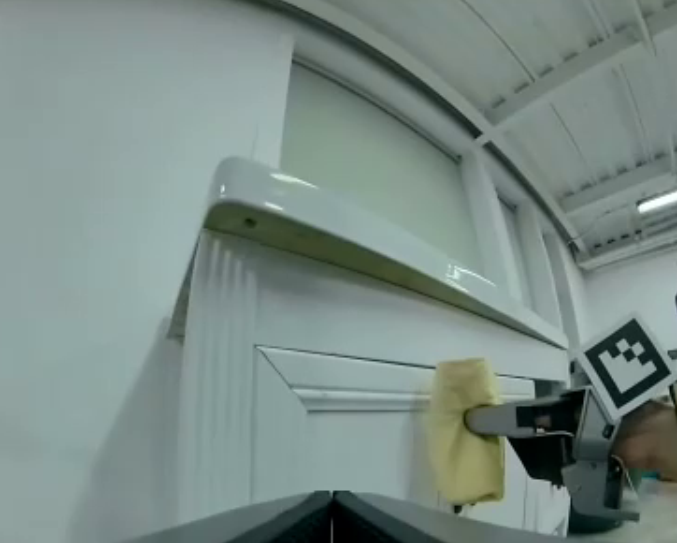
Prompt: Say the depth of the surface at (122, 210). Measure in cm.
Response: It's 65.7 centimeters away.

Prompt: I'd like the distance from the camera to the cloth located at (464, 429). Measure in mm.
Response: Close to 253 millimeters.

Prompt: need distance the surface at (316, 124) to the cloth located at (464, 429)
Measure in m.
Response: Roughly 1.567 meters in a straight line.

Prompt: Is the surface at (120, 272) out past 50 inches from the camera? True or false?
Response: false

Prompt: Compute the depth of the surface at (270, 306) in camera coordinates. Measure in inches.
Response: Its depth is about 9.2 inches.

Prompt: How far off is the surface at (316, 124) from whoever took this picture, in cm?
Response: 148.5 centimeters from the camera.

